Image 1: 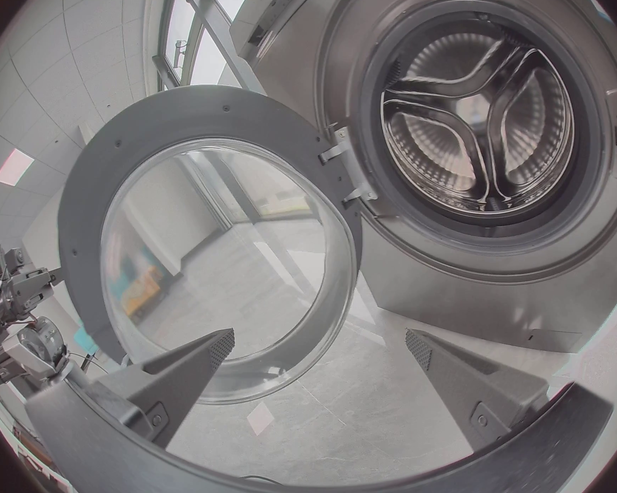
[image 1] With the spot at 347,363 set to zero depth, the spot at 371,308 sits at 10.9 centimeters.
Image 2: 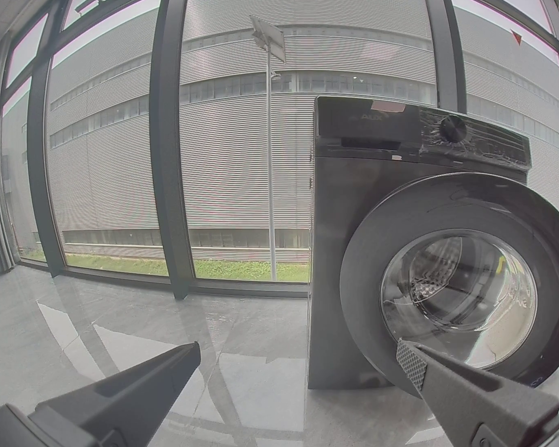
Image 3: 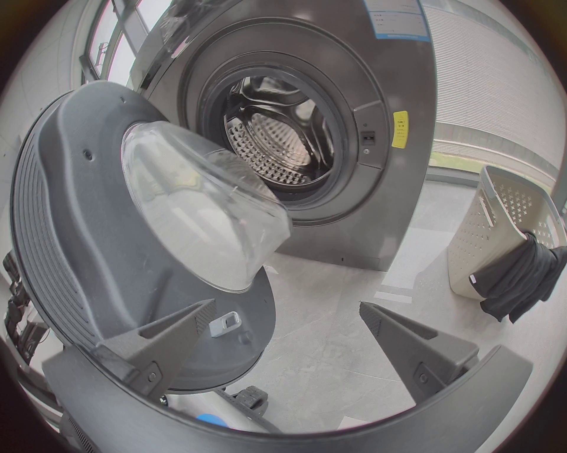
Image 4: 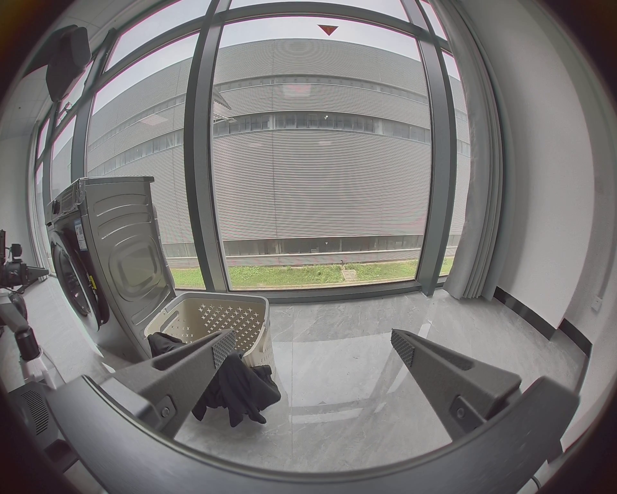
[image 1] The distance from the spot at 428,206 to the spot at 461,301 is 20.7 centimeters.
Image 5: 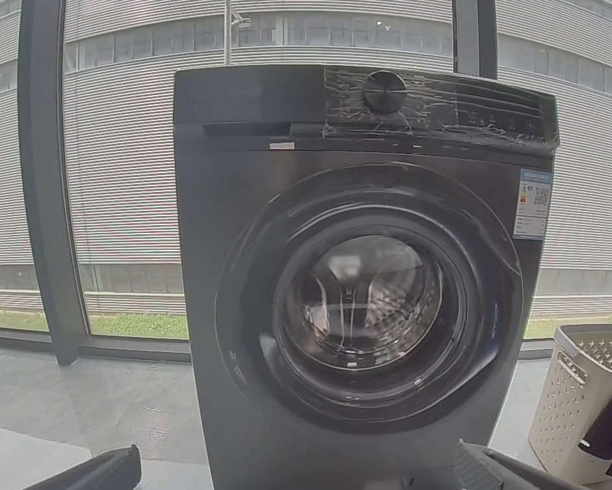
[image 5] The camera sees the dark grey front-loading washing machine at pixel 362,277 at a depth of 54.2 centimeters.
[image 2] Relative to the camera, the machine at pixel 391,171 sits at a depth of 38.1 centimeters.
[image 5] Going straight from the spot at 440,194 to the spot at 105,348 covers 128.9 centimeters.
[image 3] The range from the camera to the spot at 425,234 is 49.1 centimeters.
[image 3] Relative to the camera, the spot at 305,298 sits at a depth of 52.2 centimeters.
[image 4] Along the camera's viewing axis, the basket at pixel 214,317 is 58.0 centimeters out.
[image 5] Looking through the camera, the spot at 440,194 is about 45.0 centimeters away.
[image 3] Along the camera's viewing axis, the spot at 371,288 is 46.1 centimeters out.
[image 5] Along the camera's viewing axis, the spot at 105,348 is 115.5 centimeters out.
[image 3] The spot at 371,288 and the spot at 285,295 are 31.2 centimeters apart.
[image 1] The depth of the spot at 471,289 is 25.9 centimeters.
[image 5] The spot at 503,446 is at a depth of 75.9 centimeters.
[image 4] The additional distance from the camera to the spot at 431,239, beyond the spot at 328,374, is 41.2 centimeters.
